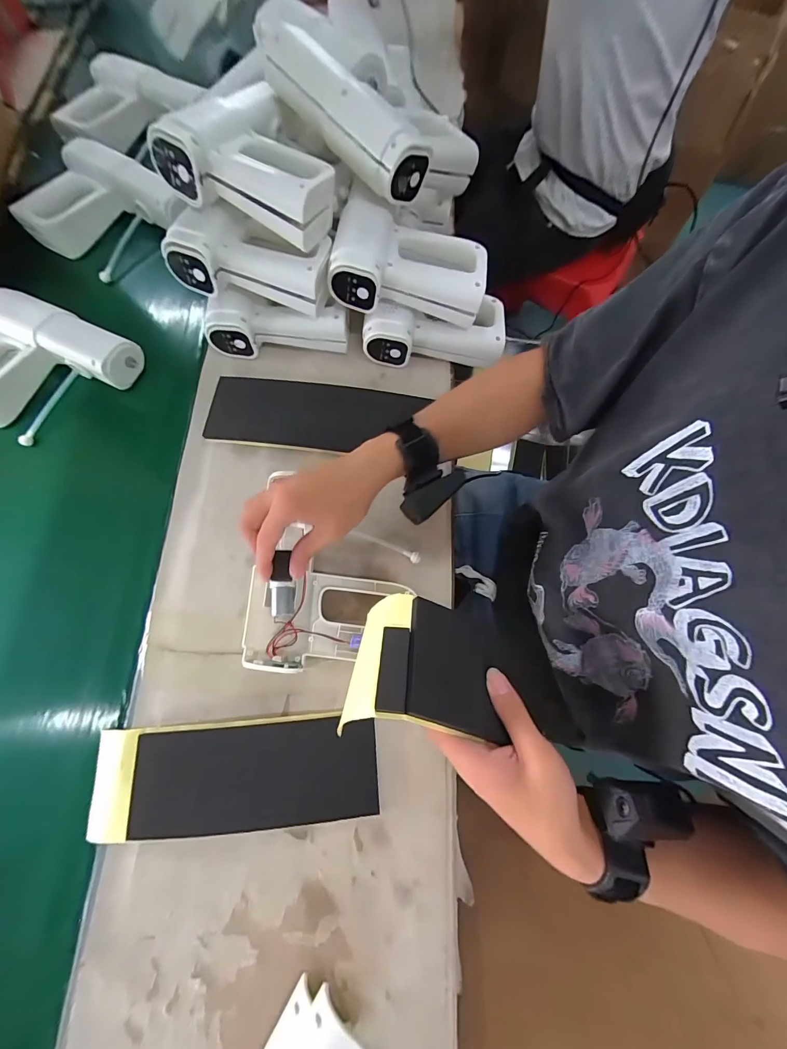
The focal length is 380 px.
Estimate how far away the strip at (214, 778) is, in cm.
38.1
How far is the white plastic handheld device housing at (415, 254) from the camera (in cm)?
46.1
